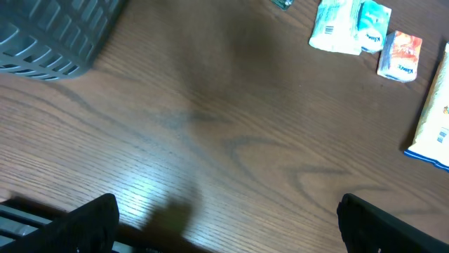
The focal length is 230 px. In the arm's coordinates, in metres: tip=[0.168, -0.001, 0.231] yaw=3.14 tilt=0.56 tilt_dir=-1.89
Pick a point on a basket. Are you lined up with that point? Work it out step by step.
Basket: pixel (55, 31)
Going straight down, the gripper lands at: (193, 161)
Gap right in the picture ≈ -0.125 m
Gap up in the picture ≈ 0.120 m
Picture right, in the arm's axes = (cos(yaw), sin(yaw)) = (cos(3.14), sin(3.14)) = (-1.000, 0.002)
Picture up, in the arm's axes = (-sin(yaw), cos(yaw)) = (-0.002, -1.000)
Move = gap right × picture right + gap up × picture up = -0.125 × (-1.000, 0.002) + 0.120 × (-0.002, -1.000) = (0.125, -0.120) m
Goal = tip + move = (0.168, -0.001) + (0.125, -0.120) = (0.293, -0.121) m
Distance to move = √(0.125² + (-0.120)²) = 0.173 m
Lined up (within 0.02 m)? 0.173 ≥ 0.02, so no
